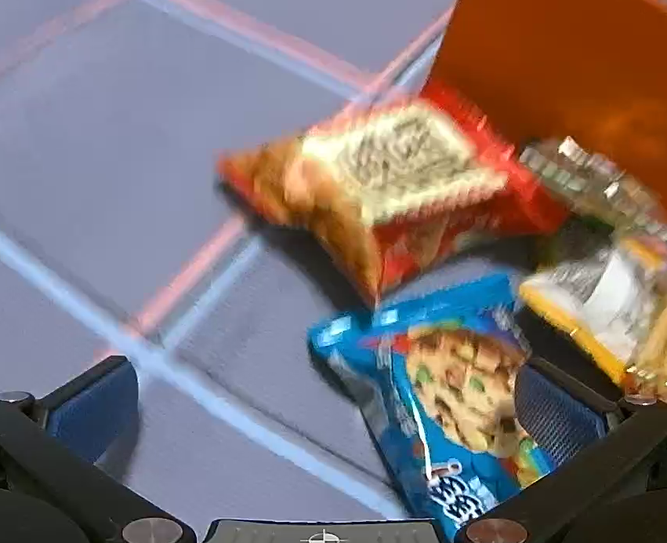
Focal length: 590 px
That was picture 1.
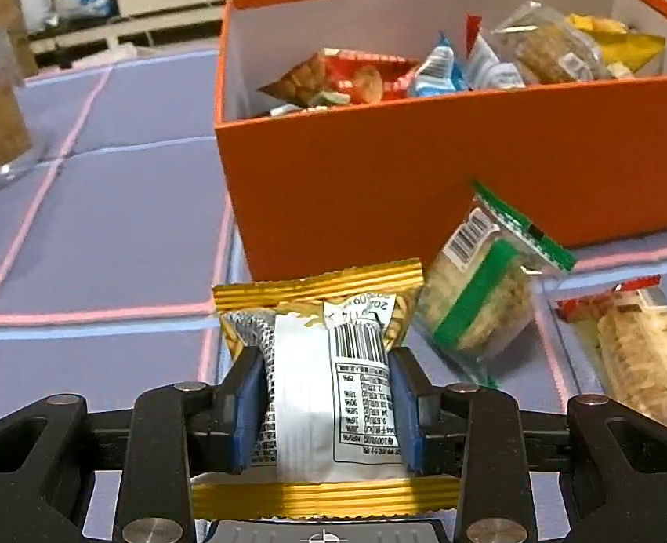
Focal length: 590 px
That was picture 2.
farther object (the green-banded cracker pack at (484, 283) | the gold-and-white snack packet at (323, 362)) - the green-banded cracker pack
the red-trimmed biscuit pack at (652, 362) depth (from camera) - 22cm
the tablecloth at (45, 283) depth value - 32cm
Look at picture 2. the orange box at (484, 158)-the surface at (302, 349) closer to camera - the surface at (302, 349)
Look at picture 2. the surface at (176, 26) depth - 148cm
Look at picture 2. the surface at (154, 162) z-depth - 40cm
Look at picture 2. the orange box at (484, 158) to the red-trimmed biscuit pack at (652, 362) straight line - 12cm
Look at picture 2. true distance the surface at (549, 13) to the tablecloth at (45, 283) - 33cm
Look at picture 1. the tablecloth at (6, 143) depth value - 21cm
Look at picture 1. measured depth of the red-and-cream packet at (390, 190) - 19cm
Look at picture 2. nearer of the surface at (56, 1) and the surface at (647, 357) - the surface at (647, 357)
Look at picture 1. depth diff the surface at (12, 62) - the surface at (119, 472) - 8cm
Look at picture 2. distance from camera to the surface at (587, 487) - 8cm
